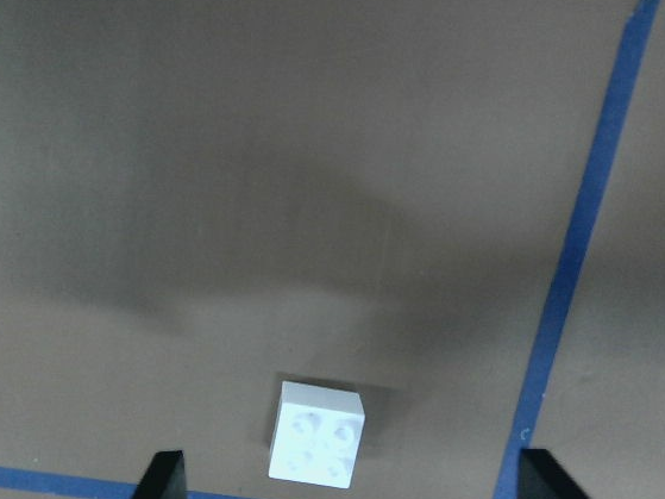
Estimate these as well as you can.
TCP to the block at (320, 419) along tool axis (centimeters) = 4.7
